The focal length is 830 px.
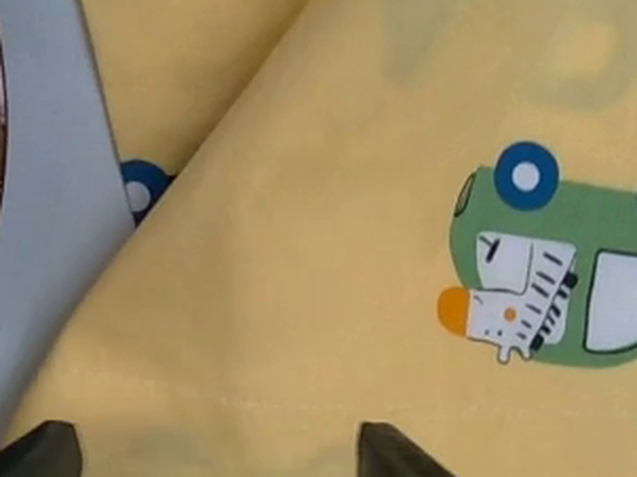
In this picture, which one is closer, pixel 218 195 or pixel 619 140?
pixel 218 195

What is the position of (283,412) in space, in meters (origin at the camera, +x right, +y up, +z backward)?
(-0.010, -0.047, -0.222)

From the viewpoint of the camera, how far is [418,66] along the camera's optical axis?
0.738 feet

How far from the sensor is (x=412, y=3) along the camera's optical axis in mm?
224

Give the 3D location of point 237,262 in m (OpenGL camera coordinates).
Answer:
(-0.021, -0.007, -0.217)

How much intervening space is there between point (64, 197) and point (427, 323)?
10.2cm

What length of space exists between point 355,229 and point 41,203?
0.08 m

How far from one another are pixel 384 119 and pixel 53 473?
0.13 meters

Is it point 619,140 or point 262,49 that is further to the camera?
point 619,140

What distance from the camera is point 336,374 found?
0.22m

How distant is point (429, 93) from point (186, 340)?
91mm

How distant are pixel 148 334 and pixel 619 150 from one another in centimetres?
13.8

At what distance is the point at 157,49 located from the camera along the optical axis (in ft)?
0.69

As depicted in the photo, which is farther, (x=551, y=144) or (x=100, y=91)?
(x=551, y=144)

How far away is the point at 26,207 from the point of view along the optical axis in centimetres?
20.5

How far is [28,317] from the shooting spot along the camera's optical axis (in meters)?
0.21

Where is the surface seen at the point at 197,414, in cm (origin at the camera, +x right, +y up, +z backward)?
(-3.3, -4.7, -21.7)

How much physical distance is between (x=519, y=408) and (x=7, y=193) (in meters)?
0.15

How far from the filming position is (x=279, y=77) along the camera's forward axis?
8.55 inches

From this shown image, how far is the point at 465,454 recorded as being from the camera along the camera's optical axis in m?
0.23

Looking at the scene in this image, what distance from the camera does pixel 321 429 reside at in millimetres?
224
